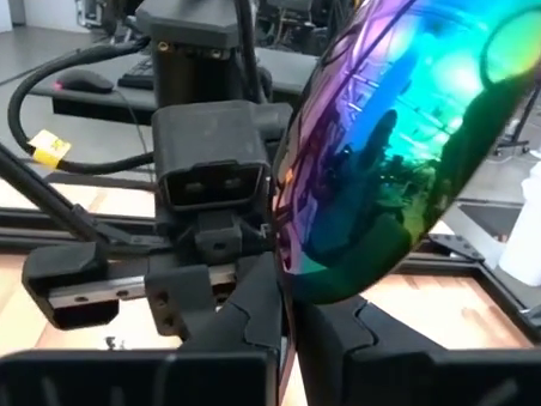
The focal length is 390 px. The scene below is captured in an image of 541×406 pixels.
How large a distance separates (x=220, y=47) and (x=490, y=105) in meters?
0.16

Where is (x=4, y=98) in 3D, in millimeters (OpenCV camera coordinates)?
(-2278, -892, 3198)

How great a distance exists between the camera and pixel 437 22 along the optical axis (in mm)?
57

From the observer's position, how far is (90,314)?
0.20 meters

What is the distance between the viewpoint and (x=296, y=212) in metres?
0.07

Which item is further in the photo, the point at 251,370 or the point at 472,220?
the point at 472,220

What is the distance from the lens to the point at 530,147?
4.11 m

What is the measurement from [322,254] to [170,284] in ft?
0.39

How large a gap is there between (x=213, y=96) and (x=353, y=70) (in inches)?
6.20

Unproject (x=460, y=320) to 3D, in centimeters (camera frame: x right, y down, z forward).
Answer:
(22.3, 13.8, 46.6)

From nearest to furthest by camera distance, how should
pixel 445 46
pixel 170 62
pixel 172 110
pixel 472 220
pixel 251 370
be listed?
pixel 251 370
pixel 445 46
pixel 172 110
pixel 170 62
pixel 472 220

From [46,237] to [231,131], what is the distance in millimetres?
384

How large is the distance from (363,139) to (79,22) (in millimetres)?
6247

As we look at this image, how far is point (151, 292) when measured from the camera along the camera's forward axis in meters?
0.17

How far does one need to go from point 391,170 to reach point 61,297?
0.581 feet

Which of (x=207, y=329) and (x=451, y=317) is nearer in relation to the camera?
(x=207, y=329)

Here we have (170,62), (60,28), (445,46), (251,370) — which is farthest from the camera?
(60,28)

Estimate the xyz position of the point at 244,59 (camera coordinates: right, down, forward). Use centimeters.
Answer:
(-1.4, -7.6, 20.3)

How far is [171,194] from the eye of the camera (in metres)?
0.17

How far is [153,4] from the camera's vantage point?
0.19 m

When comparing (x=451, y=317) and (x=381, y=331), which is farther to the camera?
(x=451, y=317)

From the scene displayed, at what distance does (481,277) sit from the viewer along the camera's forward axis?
21.05 inches

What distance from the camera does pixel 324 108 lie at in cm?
6.9
